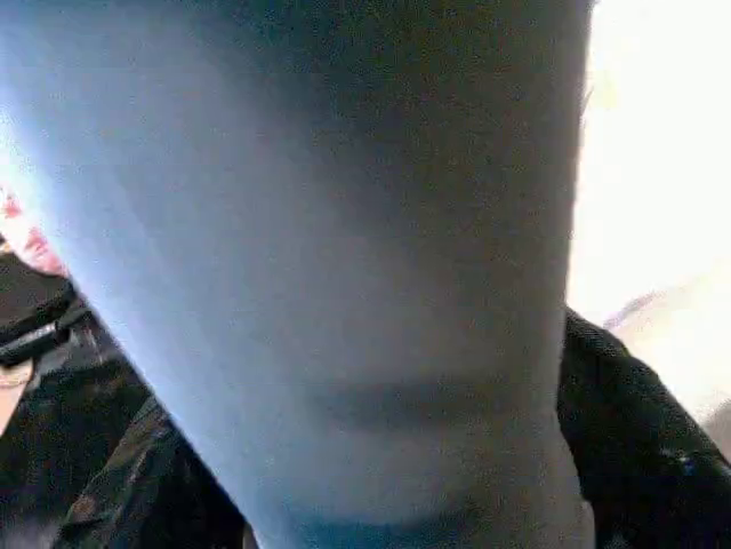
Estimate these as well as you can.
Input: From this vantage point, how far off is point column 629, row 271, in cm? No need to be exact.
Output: Somewhere near 19 centimetres.
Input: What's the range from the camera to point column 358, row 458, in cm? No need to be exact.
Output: Depth: 6 centimetres.
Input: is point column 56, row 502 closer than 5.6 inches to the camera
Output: no
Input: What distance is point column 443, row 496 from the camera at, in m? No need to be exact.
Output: Its depth is about 0.06 metres.
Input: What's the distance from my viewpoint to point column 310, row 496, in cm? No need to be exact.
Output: It's 6 centimetres away.
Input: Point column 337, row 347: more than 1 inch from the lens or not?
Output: yes
